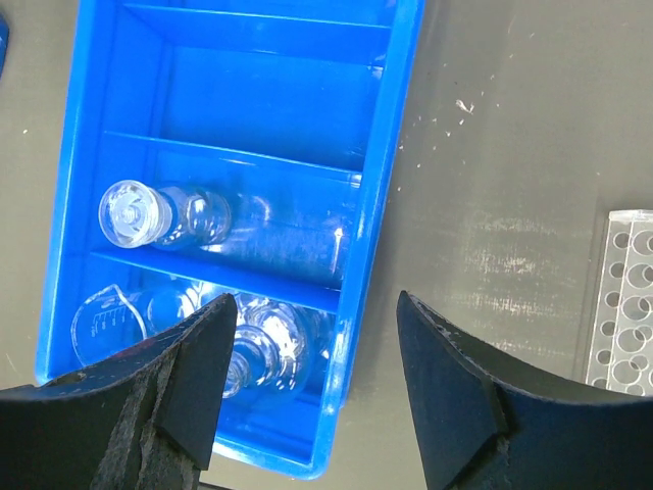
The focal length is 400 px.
Is the gripper pointing at the blue bin at (x=272, y=99) tightly enough, meaning within 1 in?
a) No
b) Yes
-> a
Tell me the along-axis distance from the gripper's tips to the blue bin at (x=272, y=99).
a) 70.4 in
b) 16.1 in
c) 7.7 in
d) 33.7 in
-> c
